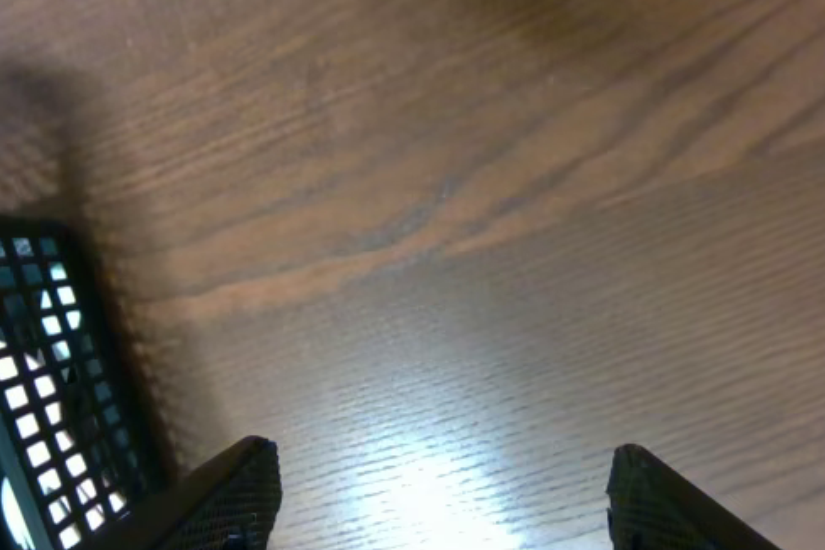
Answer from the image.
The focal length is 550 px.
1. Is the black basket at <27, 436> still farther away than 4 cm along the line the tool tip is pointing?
Yes
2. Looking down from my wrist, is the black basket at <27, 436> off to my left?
Yes
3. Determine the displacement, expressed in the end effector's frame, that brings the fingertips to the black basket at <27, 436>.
Left: 16.3 cm; down: 7.3 cm; forward: 9.6 cm
